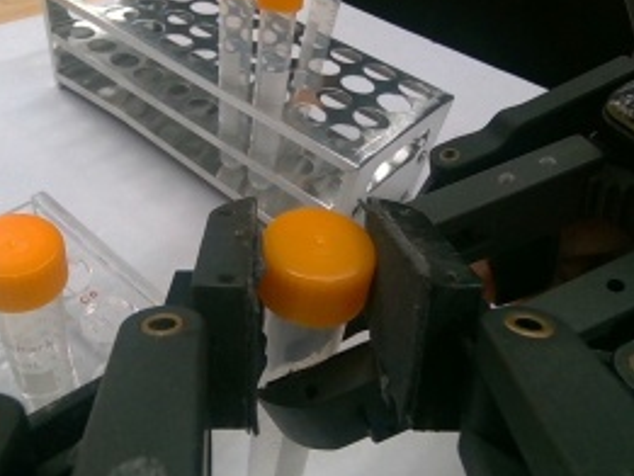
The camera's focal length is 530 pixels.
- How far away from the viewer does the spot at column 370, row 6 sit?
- 125.1 cm
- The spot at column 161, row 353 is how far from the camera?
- 6.5 cm
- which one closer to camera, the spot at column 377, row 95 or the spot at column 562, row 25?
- the spot at column 377, row 95
